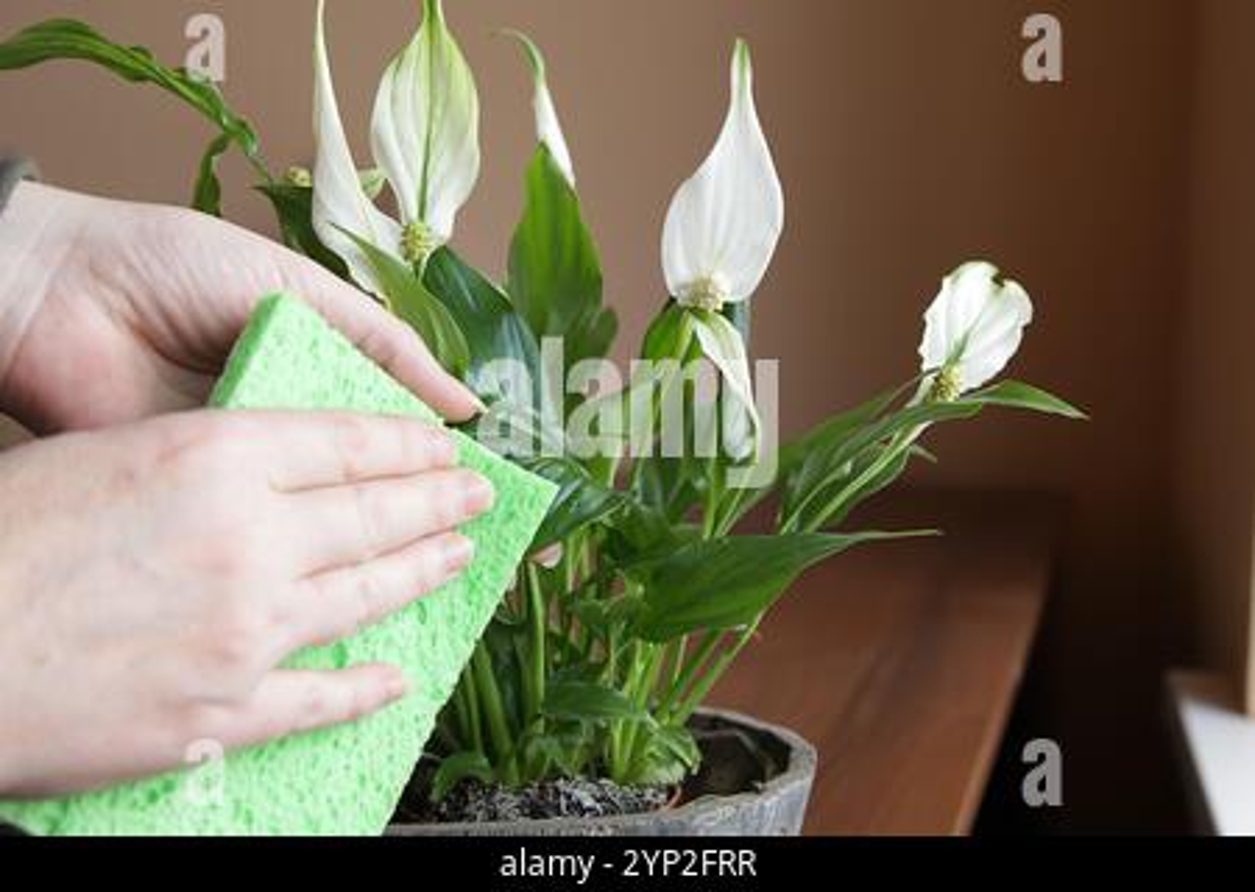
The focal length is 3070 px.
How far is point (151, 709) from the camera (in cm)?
83.2
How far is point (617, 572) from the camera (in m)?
0.969
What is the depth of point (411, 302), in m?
0.936
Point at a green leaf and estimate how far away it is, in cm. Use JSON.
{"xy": [729, 578], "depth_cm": 93.0}
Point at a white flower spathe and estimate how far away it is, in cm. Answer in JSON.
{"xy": [726, 210], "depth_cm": 91.4}
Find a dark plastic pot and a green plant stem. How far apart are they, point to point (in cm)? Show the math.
Dark plastic pot: at (712, 801), depth ≈ 90.8 cm
Green plant stem: at (536, 639), depth ≈ 95.1 cm
Gap in the image plane ≈ 7.0 cm
Depth gap = 95.1 - 90.8 = 4.3 cm
Distance = √(gap in the image plane² + depth gap²) = √(7.0² + 4.3²) = 8.2 cm
